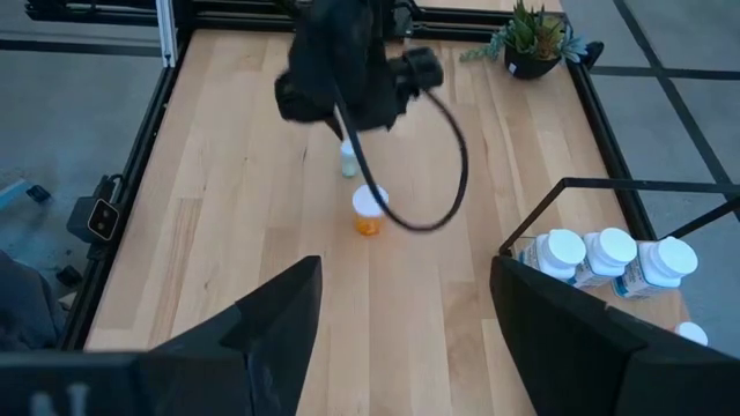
Input: In an image editor, if I drag the white cap at x=689, y=328 horizontally until it overlaps the gripper, which direction, left or right, do I drag?
Output: left
Input: Turn the image a quarter turn counterclockwise. Which of the white cap at x=689, y=328 or the small bottle at x=666, y=260 would then be further left?
Output: the small bottle
Input: After a left-right mirror of this image, would the white cap at x=689, y=328 sit in the left or right half?
Output: left
